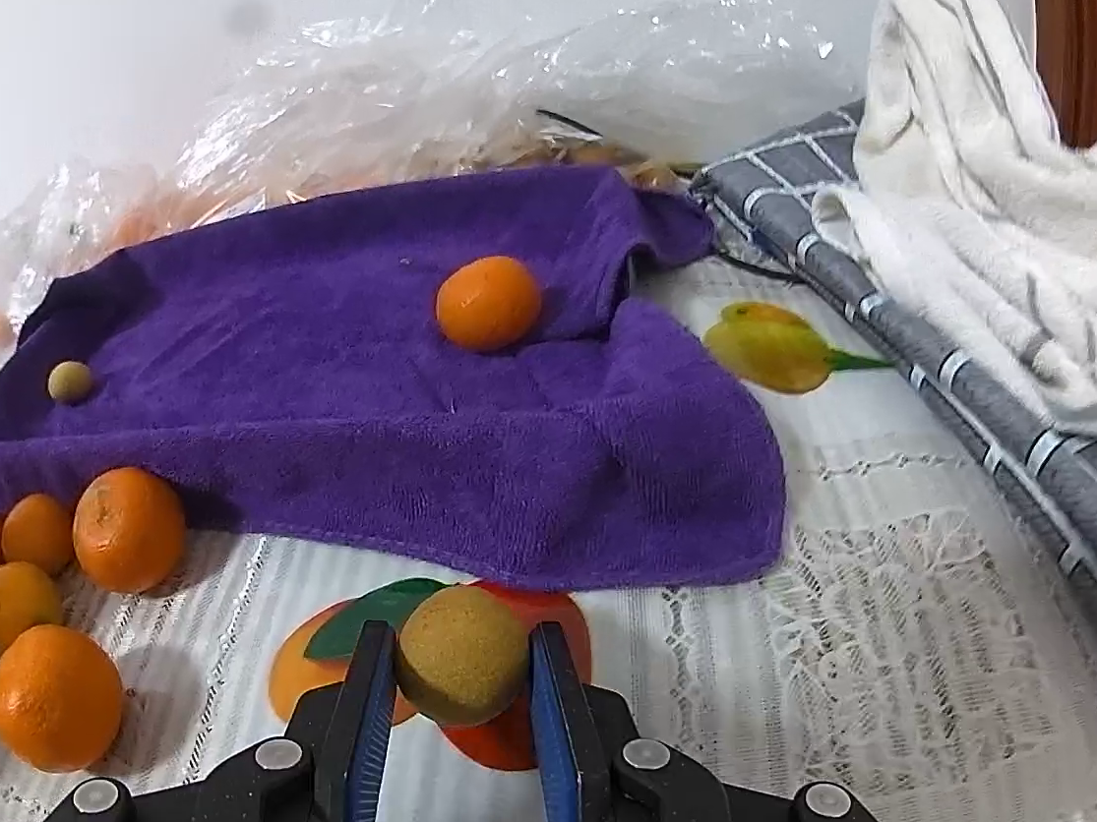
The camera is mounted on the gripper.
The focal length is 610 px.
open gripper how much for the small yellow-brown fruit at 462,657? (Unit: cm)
2.5
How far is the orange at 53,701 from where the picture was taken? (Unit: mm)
121
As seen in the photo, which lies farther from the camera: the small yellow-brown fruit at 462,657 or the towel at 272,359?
towel
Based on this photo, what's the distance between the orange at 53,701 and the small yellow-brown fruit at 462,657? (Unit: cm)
10.6
